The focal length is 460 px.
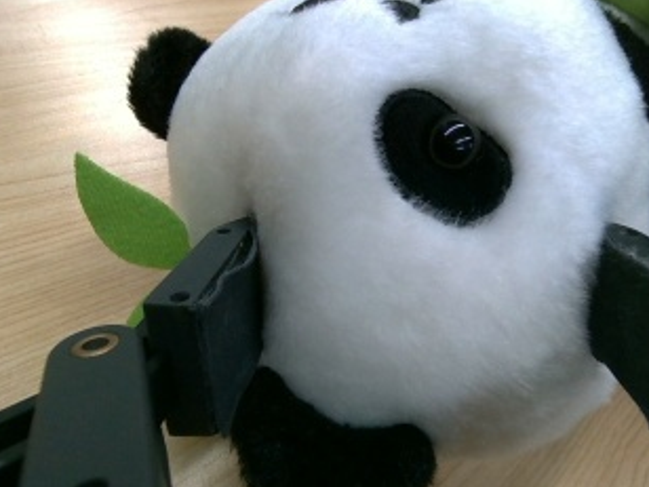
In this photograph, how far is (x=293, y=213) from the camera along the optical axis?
96mm

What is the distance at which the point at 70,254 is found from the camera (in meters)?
0.159

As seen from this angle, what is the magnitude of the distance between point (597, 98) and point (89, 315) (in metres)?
0.148

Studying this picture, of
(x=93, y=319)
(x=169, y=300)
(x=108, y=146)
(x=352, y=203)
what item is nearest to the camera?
(x=169, y=300)

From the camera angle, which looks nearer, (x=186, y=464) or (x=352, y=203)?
(x=352, y=203)

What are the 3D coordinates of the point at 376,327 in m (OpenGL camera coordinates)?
(0.010, -0.017, -0.089)

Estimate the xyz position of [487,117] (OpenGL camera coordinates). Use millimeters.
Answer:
(33, 25, -88)

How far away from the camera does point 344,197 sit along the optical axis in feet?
0.303

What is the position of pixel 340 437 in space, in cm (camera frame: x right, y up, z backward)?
(0.3, -3.6, -8.6)

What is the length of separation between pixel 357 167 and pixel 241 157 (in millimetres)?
24

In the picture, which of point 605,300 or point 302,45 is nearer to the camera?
point 605,300

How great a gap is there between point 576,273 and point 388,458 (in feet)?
0.168

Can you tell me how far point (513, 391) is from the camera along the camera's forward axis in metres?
0.086

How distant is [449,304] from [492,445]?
1.36 inches

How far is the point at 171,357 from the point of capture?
0.072 metres

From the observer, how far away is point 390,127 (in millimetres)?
91

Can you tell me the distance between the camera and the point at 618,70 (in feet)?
0.292

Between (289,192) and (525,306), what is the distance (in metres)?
0.053

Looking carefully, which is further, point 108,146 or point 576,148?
point 108,146

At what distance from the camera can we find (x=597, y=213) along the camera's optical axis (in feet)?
0.251

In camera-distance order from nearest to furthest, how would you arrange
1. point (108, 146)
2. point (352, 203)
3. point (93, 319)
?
point (352, 203) < point (93, 319) < point (108, 146)

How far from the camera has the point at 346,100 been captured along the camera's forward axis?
9.1cm

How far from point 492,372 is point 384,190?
0.041 m
